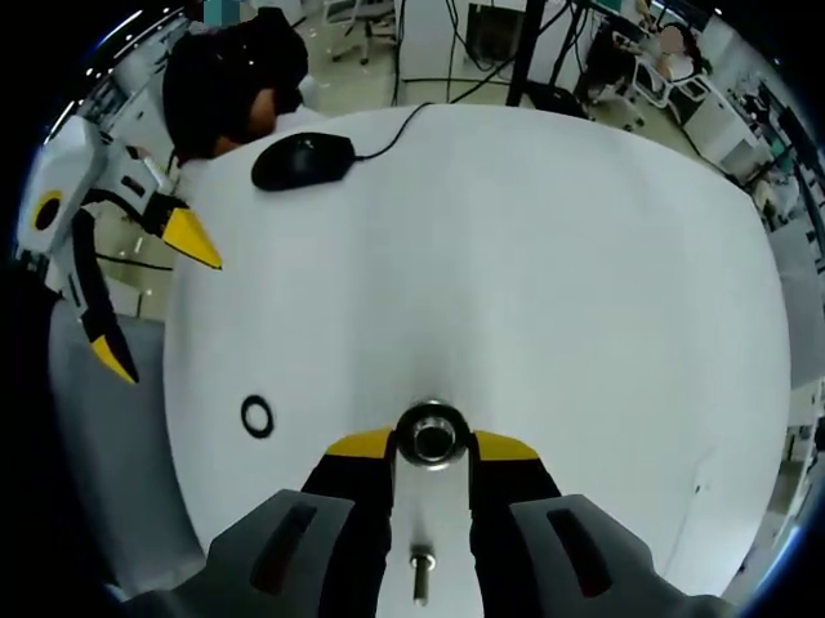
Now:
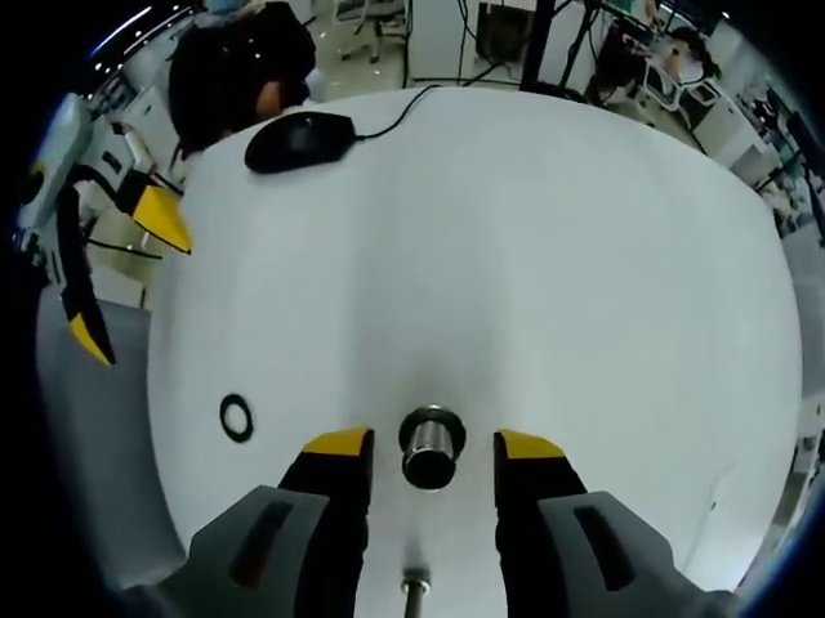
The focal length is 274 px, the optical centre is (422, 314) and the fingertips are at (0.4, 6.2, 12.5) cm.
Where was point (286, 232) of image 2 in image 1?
[297, 249]
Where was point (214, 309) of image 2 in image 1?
[231, 318]
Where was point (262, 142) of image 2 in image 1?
[267, 162]
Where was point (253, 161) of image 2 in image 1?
[259, 180]
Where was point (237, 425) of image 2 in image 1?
[257, 423]
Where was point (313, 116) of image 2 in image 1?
[314, 137]
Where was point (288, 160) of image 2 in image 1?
[292, 179]
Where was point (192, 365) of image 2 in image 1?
[210, 369]
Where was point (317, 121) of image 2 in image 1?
[318, 143]
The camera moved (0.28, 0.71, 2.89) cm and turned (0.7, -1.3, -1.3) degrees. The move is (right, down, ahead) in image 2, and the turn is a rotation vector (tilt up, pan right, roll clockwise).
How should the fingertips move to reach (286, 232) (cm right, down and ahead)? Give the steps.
Same point in image 1: (297, 249)
Lens distortion: too large to triangulate
Estimated depth ≈ 18.2 cm
Right of the camera ≈ -10.3 cm
Down from the camera ≈ -6.2 cm
From the fingertips = (right, down, depth) - fingertips = (-10.3, -6.2, 18.2) - (0.4, 6.2, 12.5) = (-10.7, -12.4, 5.7) cm
Is that point where the fingertips would close? no
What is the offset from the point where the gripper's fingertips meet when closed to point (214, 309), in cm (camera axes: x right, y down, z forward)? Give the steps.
Same point in image 1: (231, 318)
Lens distortion: too large to triangulate
Estimated depth ≈ 17.2 cm
Right of the camera ≈ -16.6 cm
Down from the camera ≈ -0.4 cm
From the fingertips = (right, down, depth) - fingertips = (-16.6, -0.4, 17.2) - (0.4, 6.2, 12.5) = (-17.0, -6.6, 4.7) cm
Is that point where the fingertips would close? no
